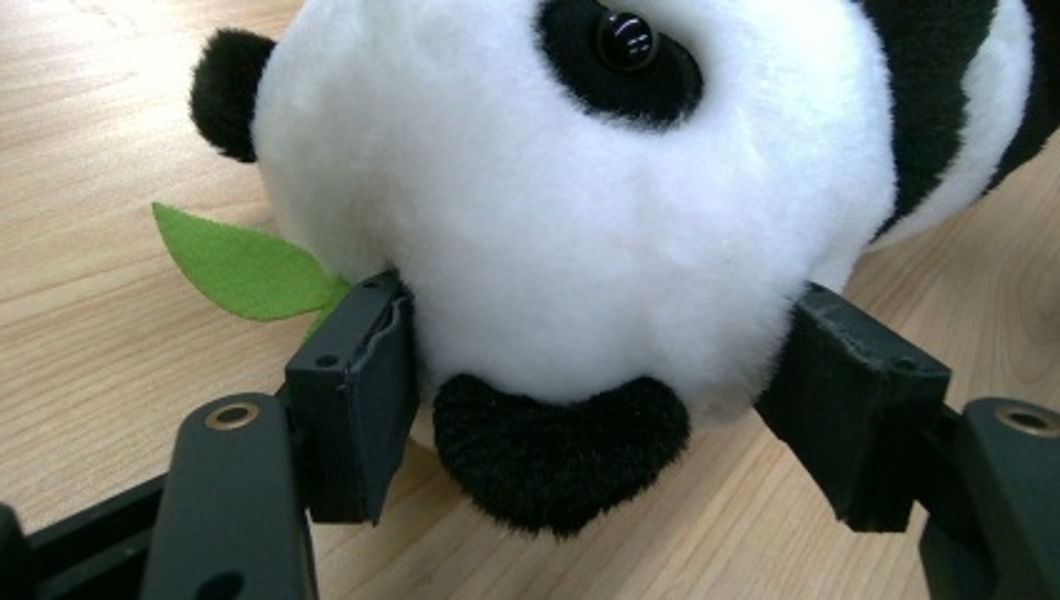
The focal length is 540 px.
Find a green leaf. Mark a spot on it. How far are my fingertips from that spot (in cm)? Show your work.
Where the fingertips would meet: pixel (578, 309), depth ≈ 11.2 cm
Green leaf: pixel (236, 268), depth ≈ 13.8 cm
Forward = object depth − fingertip depth = 13.8 − 11.2 = 2.6 cm
Right of the fingertips ≈ -8.5 cm
Down from the fingertips ≈ -1.0 cm
Distance = √(forward² + right² + down²) = √(2.6² + (-8.5)² + (-1.0)²) = 8.9 cm
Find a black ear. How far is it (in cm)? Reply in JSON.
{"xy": [558, 456], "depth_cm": 9.4}
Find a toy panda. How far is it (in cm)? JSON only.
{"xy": [563, 226], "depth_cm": 8.9}
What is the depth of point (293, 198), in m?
0.13
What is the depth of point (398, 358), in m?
0.09
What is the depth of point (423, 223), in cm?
9.8
